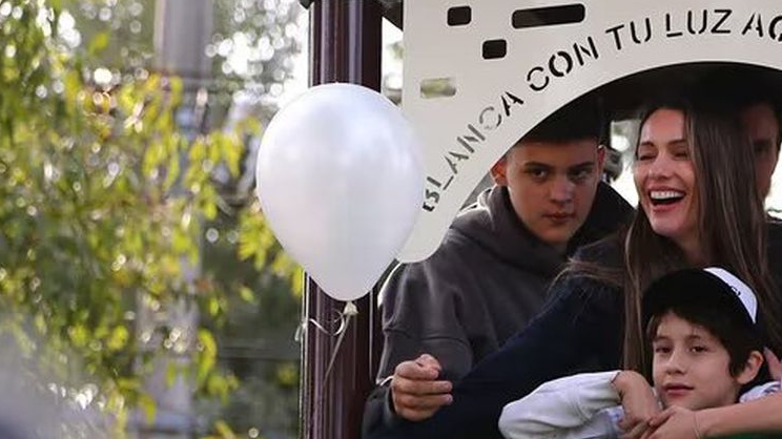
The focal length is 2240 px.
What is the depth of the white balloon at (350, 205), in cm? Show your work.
Edge pixels: (340, 82), (340, 301)
Actual size ≈ 34.9 cm
Apparent size = 301 − 82 = 219 px
Depth = focal length × actual size / apparent size = 2240 × 34.9 / 219 = 357.0 cm
